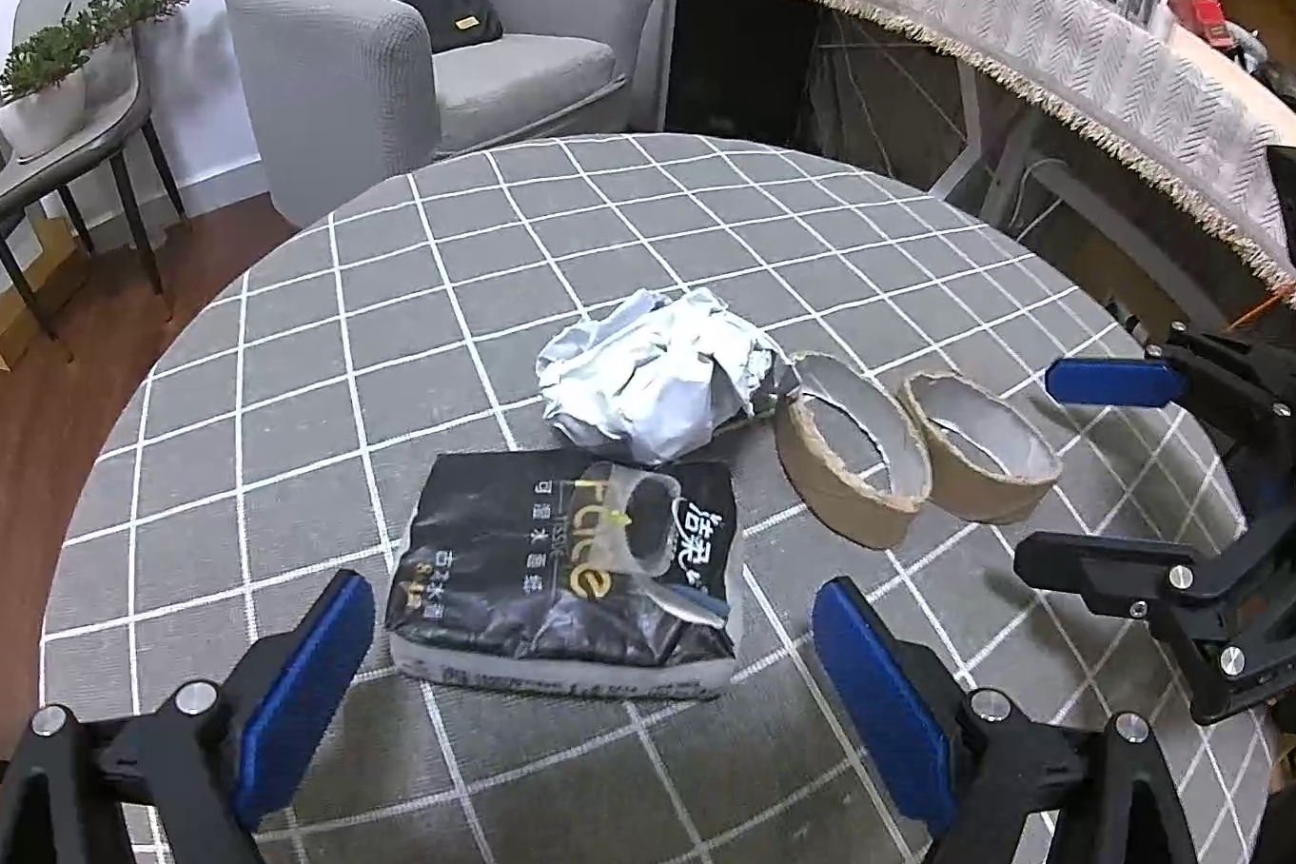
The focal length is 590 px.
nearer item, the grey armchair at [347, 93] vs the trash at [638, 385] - the trash
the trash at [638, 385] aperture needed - 5 cm
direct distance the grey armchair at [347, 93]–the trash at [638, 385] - 76 cm
